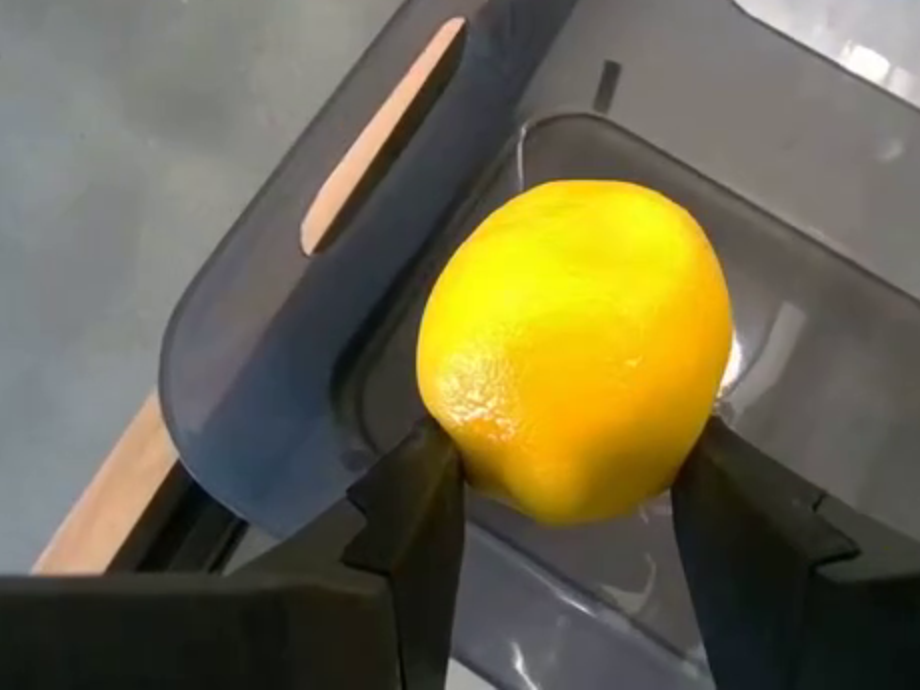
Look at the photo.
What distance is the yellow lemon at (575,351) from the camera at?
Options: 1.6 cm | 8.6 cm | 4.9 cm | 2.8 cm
8.6 cm
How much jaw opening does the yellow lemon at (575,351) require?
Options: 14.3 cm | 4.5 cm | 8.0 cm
4.5 cm
